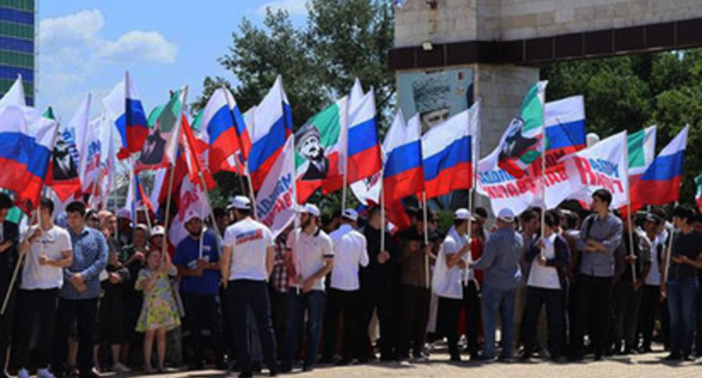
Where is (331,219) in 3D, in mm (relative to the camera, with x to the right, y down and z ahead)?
(-248, 385, 18682)

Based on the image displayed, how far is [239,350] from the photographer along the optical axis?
1628cm

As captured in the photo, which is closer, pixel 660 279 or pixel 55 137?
pixel 55 137

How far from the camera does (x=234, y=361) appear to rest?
57.4 ft

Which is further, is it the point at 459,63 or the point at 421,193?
the point at 459,63

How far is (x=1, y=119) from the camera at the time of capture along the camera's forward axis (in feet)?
52.4

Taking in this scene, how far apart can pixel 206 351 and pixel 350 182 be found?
2775 mm

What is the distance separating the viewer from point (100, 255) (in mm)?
16537

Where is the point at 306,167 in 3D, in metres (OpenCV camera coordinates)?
(-0.55, -0.26, 18.40)

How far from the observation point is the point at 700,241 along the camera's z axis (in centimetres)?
1861

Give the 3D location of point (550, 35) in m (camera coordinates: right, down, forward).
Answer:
(4.46, -3.44, 33.22)

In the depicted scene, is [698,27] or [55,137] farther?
[698,27]

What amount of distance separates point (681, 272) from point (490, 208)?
50.5 feet

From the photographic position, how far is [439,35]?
34759mm

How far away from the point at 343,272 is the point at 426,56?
1770cm

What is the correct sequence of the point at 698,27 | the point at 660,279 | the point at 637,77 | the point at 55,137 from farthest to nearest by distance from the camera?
1. the point at 637,77
2. the point at 698,27
3. the point at 660,279
4. the point at 55,137

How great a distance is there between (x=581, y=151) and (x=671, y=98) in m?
30.1

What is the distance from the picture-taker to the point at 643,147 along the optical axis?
22038mm

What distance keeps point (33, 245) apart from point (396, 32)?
21.1 meters

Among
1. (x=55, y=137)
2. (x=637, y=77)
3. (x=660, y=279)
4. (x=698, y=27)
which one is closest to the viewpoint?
(x=55, y=137)

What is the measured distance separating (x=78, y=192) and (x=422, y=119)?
16.3 m

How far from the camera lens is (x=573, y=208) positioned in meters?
39.7

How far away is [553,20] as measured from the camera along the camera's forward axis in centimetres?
3325
